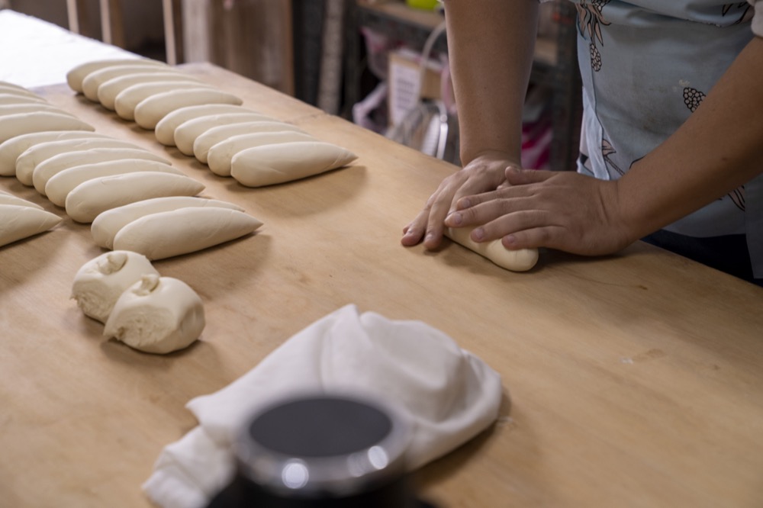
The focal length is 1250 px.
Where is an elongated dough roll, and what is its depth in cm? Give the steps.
Pixel: (142, 210)
Edge pixels: (90, 228), (243, 208)
Size in pixels = sqrt((243 - 90)**2 + (228 - 208)**2) = 154 px
Physical size ~ 15.5 cm
Distance = focal length * physical size / size in pixels = 1250 * 15.5 / 154 = 125.8 cm
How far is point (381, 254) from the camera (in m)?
1.261
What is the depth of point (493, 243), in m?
1.253
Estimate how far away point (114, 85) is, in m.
1.565
